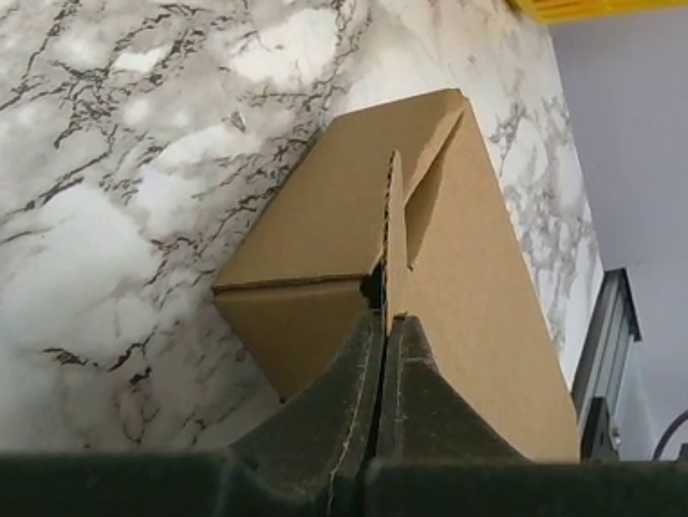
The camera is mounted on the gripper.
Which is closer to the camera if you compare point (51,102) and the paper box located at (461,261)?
point (51,102)

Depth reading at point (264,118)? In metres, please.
0.230

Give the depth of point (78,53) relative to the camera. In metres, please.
0.171

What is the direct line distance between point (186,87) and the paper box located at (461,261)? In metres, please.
0.091

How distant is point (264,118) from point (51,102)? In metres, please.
0.079

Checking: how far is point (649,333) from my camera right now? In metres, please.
0.750

